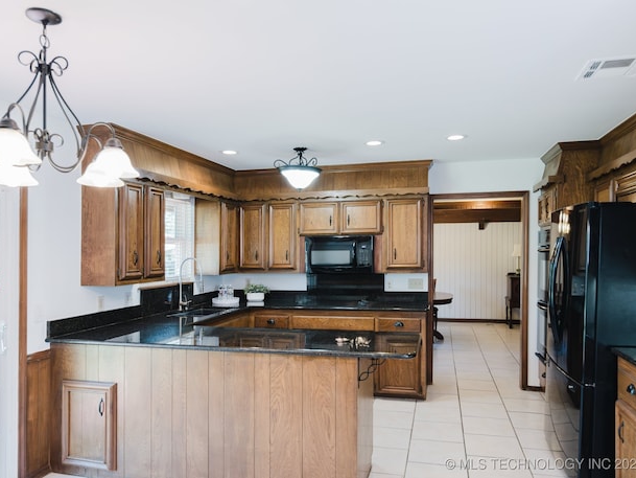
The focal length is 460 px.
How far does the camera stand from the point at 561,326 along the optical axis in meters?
2.95

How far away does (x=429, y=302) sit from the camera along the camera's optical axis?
198 inches

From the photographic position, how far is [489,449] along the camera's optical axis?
340cm

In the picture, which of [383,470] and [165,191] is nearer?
[383,470]

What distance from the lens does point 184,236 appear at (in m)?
4.74

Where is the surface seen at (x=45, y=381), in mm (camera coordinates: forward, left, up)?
(3024, 1813, -944)

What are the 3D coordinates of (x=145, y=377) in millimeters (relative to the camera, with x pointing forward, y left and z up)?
(2864, 1083, -866)

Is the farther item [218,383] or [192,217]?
[192,217]

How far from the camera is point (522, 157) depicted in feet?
15.2

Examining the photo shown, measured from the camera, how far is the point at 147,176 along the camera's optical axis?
348cm

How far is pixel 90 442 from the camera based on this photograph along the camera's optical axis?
9.61 feet

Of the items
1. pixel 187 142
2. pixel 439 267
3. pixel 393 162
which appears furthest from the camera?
pixel 439 267

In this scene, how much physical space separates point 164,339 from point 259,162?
2.34m

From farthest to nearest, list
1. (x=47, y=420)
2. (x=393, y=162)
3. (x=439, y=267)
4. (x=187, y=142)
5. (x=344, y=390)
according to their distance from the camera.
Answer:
(x=439, y=267), (x=393, y=162), (x=187, y=142), (x=47, y=420), (x=344, y=390)

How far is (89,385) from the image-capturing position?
2942 mm

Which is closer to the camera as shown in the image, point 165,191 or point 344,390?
point 344,390

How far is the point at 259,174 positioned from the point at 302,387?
3.07 meters

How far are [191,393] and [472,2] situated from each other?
8.22 feet

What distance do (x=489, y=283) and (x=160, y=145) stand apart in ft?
24.2

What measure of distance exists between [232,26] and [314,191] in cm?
312

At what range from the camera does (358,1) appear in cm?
168

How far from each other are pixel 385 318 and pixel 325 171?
5.57 ft

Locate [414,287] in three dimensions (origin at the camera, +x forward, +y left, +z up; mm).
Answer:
(5082, -1063, -532)
